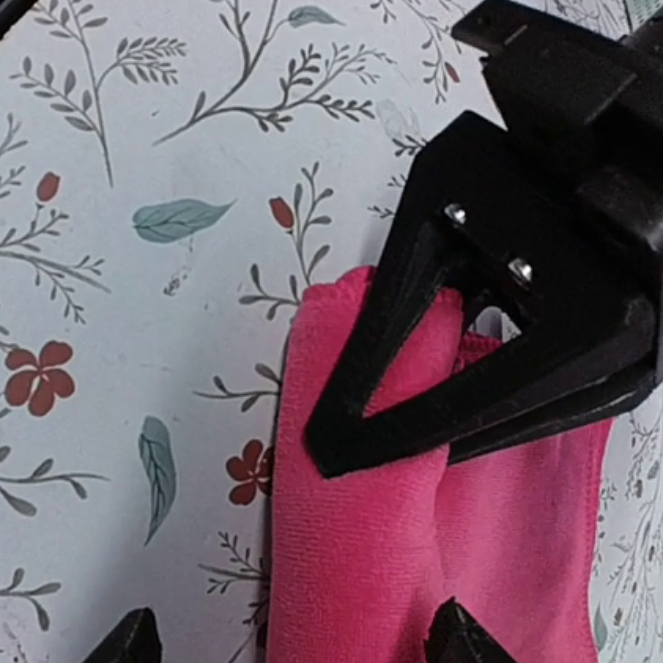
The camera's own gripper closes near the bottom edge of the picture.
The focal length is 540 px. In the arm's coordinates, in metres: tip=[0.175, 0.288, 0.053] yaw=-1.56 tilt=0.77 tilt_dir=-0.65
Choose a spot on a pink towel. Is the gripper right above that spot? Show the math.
Pink towel: pixel (374, 547)
Spot straight below the gripper: (202, 578)
Offset right in the picture ≈ 0.024 m
Offset up in the picture ≈ 0.013 m
Picture right, in the arm's axes = (cos(yaw), sin(yaw)) = (cos(-1.56), sin(-1.56)) = (0.011, -1.000)
Picture up, in the arm's axes = (-sin(yaw), cos(yaw)) = (1.000, 0.011)
Move = offset right × picture right + offset up × picture up = 0.024 × (0.011, -1.000) + 0.013 × (1.000, 0.011) = (0.013, -0.024) m
Goal = tip + move = (0.175, 0.288) + (0.013, -0.024) = (0.188, 0.264) m
Length of the move = √(0.013² + (-0.024)²) = 0.027 m
Lined up (within 0.02 m)? 0.027 ≥ 0.02, so no
